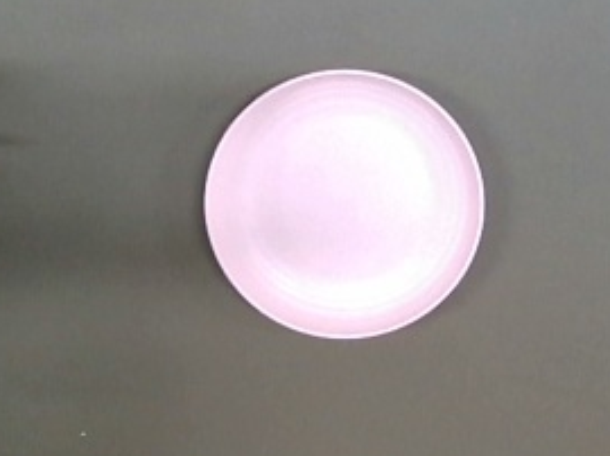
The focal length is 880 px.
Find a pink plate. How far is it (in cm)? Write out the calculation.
Location: (346, 188)
Endpoints: (206, 204), (482, 204)
Size in pixels = 482 - 206 = 276 px
True size ≈ 19.5 cm
Distance from the camera = focal length * true size / size in pixels = 880 * 19.5 / 276 = 62.2 cm
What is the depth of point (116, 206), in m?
0.633
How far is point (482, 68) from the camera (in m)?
0.622
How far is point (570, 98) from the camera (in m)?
0.628
